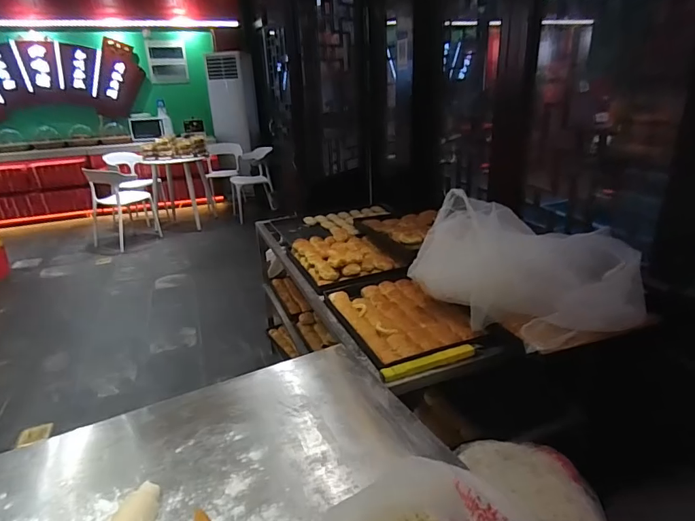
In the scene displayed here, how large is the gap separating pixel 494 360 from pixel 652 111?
0.795 m

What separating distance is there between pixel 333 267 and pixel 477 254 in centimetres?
51.3

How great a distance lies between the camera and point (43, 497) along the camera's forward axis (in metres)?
0.678

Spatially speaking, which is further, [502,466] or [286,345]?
[286,345]

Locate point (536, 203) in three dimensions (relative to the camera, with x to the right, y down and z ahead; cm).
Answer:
(63.6, -19.1, 148.1)

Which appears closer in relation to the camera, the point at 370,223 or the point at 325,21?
the point at 370,223

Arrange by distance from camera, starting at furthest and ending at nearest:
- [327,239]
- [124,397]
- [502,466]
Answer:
[124,397]
[327,239]
[502,466]

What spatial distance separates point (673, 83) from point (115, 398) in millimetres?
2412

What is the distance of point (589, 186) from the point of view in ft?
4.302

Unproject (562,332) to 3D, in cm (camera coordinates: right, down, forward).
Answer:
(48.2, 16.3, 99.0)

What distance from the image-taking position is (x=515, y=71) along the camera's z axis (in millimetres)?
1443

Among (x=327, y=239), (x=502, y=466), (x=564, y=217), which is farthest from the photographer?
(x=327, y=239)

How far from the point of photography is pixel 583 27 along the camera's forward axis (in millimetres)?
1232

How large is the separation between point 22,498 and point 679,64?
1.610 meters

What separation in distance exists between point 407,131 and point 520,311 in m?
1.269

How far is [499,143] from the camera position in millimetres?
1569

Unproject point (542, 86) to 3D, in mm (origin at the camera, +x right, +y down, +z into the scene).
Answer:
(608, -542, 1375)

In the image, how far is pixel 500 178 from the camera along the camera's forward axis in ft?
5.246

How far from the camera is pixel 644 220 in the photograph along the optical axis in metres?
1.184

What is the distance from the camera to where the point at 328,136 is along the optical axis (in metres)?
2.433

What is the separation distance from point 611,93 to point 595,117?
0.075 m

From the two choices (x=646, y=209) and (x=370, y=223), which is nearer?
(x=646, y=209)

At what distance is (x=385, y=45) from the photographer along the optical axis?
95.19 inches
